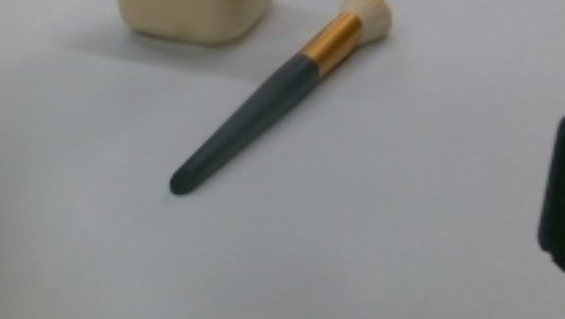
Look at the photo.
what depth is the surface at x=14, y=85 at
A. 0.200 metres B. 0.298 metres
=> B. 0.298 metres
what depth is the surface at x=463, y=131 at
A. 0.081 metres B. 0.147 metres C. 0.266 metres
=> C. 0.266 metres
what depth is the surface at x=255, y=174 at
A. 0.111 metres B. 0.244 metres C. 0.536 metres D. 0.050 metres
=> B. 0.244 metres
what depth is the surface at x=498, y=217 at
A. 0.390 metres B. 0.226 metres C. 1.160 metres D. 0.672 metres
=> B. 0.226 metres
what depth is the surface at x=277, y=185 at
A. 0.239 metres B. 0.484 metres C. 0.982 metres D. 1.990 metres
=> A. 0.239 metres
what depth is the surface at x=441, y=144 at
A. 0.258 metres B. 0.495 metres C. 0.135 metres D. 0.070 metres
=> A. 0.258 metres
